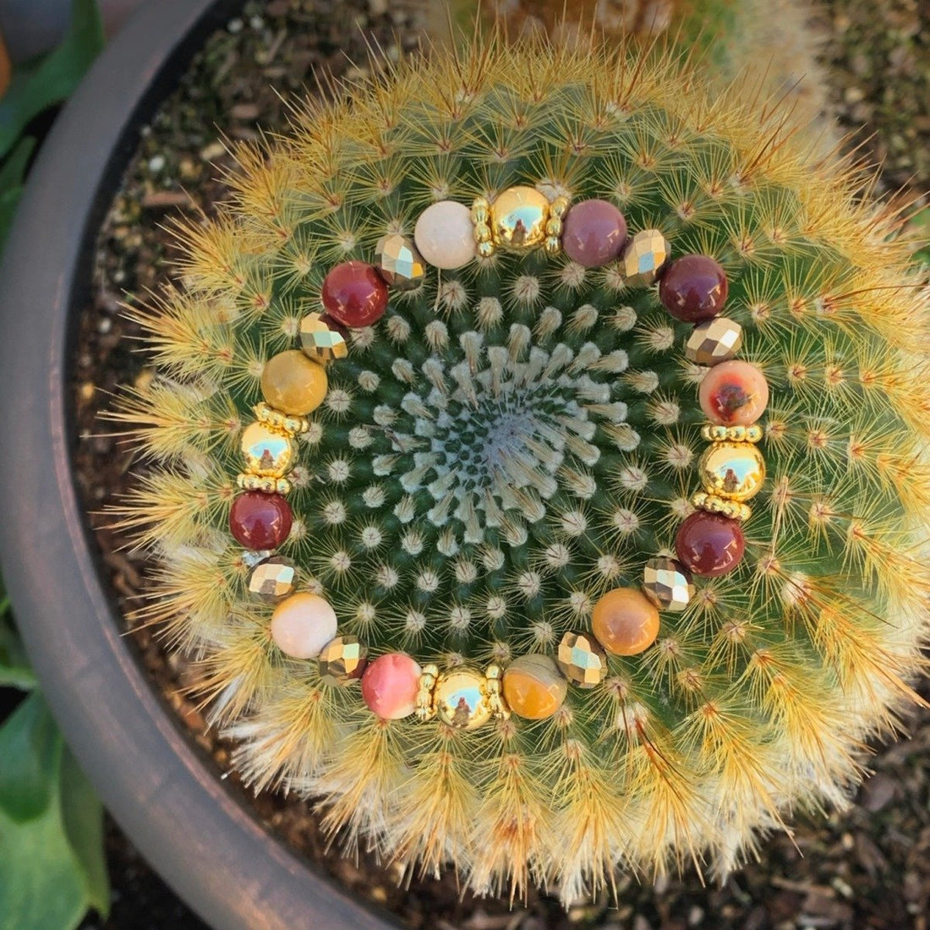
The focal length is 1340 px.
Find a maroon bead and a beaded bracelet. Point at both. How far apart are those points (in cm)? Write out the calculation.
Maroon bead: at (693, 288), depth ~ 15.6 cm
Beaded bracelet: at (616, 606), depth ~ 15.7 cm
Offset across the image ~ 3.8 cm
Depth offset = 15.7 - 15.6 = 0.1 cm
Straight-line distance = sqrt(offset across the image**2 + depth offset**2) = sqrt(3.8**2 + 0.1**2) = 3.8 cm
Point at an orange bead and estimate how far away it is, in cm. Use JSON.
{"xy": [625, 621], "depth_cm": 15.7}
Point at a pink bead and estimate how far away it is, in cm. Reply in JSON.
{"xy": [734, 393], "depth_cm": 15.4}
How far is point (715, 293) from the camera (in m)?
0.156
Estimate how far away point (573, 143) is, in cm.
16.6
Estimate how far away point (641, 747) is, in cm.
16.4
